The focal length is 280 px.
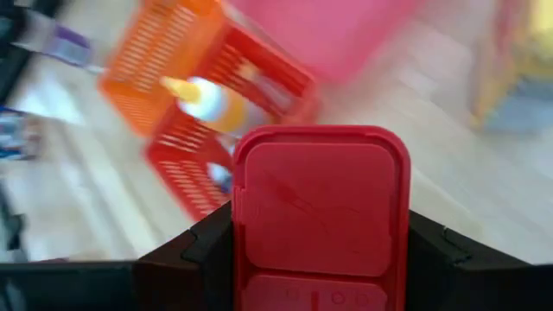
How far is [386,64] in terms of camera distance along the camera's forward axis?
236 mm

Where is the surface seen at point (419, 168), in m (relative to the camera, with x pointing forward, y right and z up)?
(0.215, 0.108, -0.009)

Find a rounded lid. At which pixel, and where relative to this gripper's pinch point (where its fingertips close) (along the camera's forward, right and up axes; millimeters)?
(322, 207), offset (-37, 1, 5)

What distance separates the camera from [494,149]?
196 mm

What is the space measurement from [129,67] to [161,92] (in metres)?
0.044

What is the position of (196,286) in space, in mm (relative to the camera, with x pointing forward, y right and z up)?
(55, -16, -26)

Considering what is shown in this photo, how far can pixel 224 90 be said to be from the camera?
0.199 metres

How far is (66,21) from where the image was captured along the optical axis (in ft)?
1.557

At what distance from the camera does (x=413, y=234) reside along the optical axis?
0.072 metres

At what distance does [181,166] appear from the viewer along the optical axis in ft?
0.921

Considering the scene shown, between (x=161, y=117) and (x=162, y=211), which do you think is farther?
(x=162, y=211)

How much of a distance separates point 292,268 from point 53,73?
581 millimetres

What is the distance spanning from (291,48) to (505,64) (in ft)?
0.572

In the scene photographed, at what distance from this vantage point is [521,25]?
0.195 metres

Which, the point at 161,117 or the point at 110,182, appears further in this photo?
the point at 110,182

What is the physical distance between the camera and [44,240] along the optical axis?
42.1 centimetres

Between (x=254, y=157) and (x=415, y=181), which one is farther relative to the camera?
(x=415, y=181)

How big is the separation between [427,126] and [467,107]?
30mm
